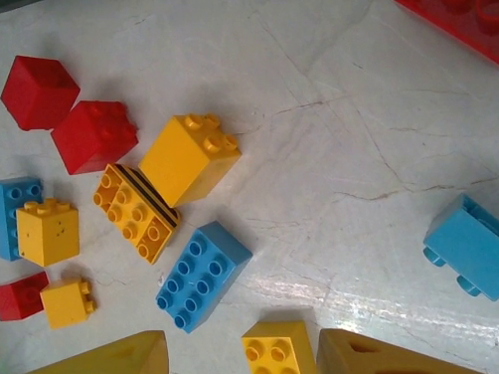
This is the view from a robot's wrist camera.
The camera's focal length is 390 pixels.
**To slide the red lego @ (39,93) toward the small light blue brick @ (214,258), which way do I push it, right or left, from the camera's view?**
right

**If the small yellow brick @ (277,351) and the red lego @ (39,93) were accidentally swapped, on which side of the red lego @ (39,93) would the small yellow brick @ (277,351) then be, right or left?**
left

